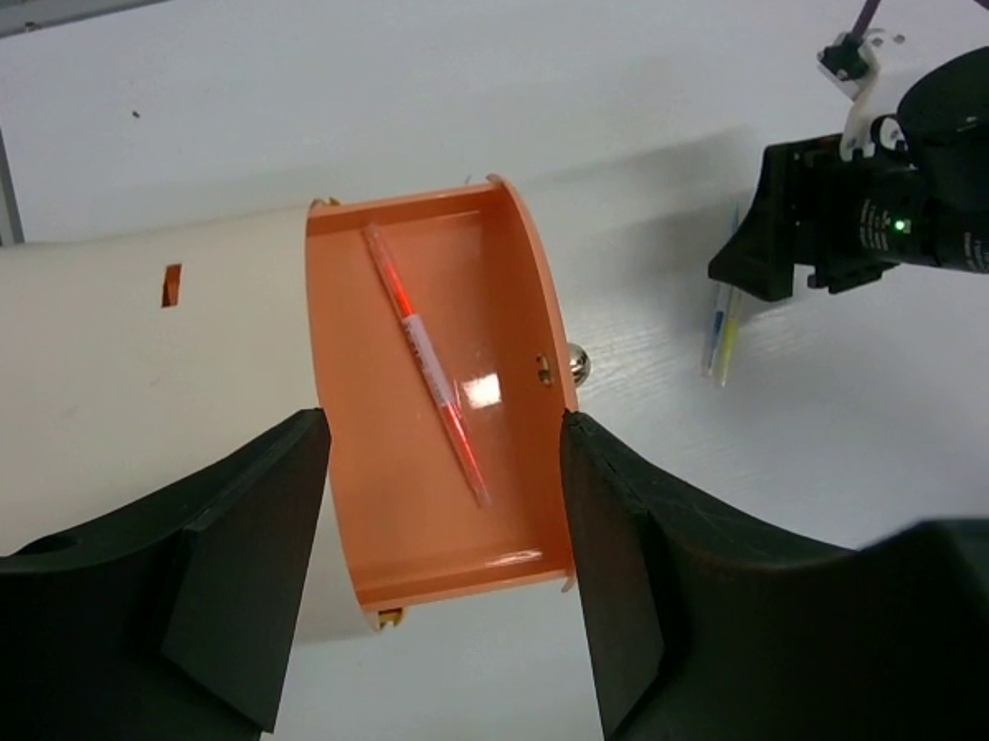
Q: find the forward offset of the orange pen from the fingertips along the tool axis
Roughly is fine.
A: Roughly 10 centimeters.
